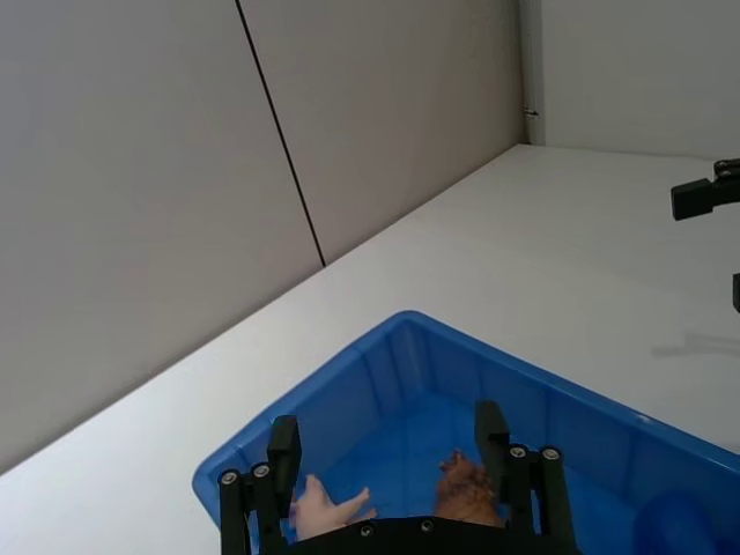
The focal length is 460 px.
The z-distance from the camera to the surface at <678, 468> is 21 centimeters.
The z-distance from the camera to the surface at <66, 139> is 35 centimeters.
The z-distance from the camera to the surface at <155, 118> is 39 centimeters.
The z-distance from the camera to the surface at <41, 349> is 37 centimeters.
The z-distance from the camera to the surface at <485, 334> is 39 centimeters.
